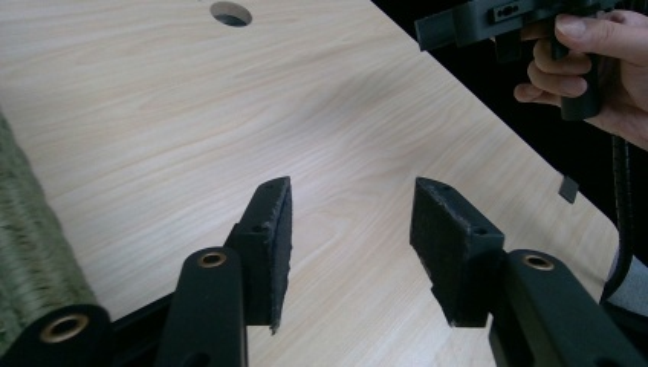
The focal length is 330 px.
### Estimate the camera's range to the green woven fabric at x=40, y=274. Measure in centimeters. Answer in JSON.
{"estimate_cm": 19.7}

